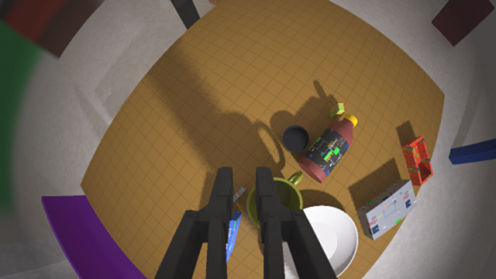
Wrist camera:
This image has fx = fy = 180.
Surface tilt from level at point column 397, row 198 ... 0 degrees
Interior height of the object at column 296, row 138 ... 2.6 cm
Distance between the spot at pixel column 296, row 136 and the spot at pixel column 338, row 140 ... 9.4 cm
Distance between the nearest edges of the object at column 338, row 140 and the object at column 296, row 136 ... 0.6 cm
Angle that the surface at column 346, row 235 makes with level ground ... 30 degrees
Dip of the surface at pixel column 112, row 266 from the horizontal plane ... 90 degrees
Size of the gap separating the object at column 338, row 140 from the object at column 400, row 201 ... 11.9 cm
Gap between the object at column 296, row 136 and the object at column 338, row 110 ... 7.5 cm
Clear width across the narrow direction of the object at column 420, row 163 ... 4.9 cm
